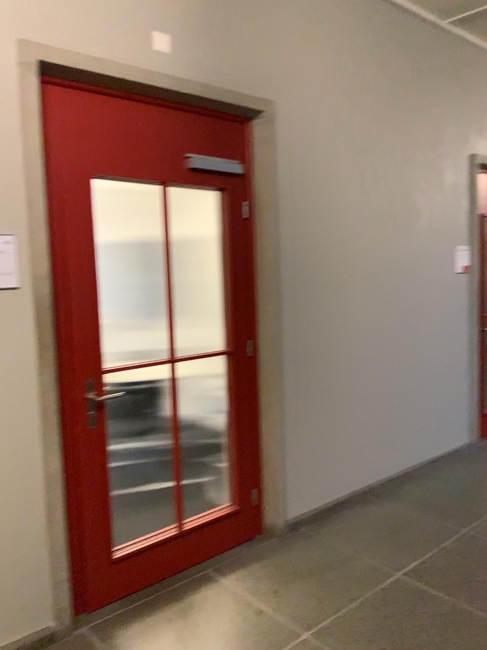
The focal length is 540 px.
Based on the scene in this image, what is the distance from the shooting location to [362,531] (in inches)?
125

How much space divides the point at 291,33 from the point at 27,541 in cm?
295

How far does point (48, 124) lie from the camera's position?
226 cm

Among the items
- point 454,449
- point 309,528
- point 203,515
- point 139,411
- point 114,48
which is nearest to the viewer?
point 114,48

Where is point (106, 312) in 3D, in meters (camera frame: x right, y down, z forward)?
(-0.62, -0.03, 2.44)

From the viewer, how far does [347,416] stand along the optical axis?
141 inches

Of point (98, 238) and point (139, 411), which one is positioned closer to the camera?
point (98, 238)

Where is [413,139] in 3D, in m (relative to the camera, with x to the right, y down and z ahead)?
(1.26, -1.31, 3.98)

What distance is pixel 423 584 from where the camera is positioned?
8.60 feet

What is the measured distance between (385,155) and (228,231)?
4.89ft

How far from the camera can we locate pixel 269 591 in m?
2.57

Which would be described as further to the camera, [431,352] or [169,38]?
[431,352]

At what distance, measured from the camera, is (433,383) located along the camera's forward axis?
431 centimetres

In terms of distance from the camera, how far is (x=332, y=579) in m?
2.67

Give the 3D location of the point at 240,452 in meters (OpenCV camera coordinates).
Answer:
(-0.01, 0.76, 3.06)

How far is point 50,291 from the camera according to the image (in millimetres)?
2246

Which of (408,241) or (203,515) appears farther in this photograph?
(408,241)

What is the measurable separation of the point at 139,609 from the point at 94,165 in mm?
2038

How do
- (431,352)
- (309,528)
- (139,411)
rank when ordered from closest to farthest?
(309,528)
(139,411)
(431,352)

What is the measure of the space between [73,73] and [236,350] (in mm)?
1567

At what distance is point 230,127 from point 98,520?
6.94 feet

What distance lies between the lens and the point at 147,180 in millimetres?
2576

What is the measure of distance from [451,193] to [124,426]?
3.19m
